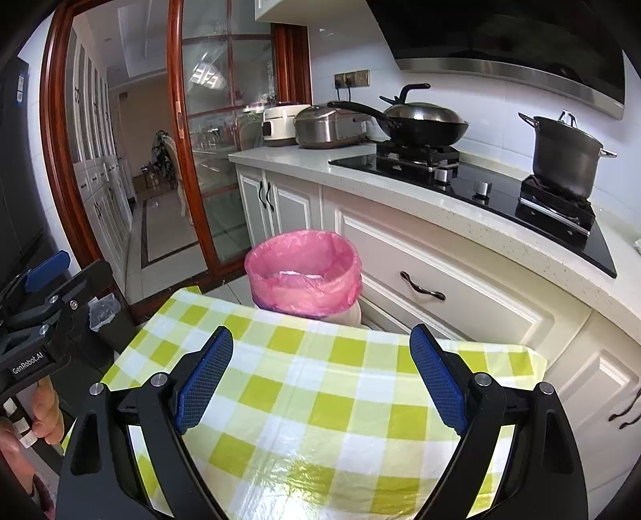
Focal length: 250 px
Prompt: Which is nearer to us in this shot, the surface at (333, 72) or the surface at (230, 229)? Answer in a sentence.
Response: The surface at (333, 72) is nearer.

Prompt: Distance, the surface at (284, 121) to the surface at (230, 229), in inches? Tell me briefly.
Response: Estimated: 31.3 inches.

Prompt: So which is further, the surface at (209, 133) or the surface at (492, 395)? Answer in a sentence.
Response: The farther one is the surface at (209, 133).

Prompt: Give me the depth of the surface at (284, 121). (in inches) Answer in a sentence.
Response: It's 42.5 inches away.

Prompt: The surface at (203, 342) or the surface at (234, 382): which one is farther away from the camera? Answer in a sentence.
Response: The more distant is the surface at (203, 342).

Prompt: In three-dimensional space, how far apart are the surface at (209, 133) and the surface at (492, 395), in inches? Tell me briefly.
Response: Best guess: 60.6 inches.

